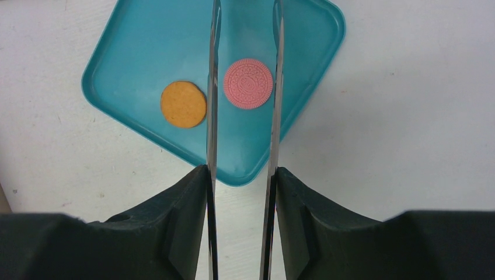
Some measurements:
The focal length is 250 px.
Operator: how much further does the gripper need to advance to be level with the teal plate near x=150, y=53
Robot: 12.8 cm in the pointing direction.
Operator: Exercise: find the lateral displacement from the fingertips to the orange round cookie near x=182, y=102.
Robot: 5.4 cm to the left to line up with the orange round cookie near x=182, y=102.
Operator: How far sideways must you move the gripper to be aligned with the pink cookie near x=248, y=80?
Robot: My estimate is 0.6 cm to the right.
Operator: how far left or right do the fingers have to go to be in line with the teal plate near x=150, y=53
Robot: 8.5 cm to the left to line up with the teal plate near x=150, y=53.
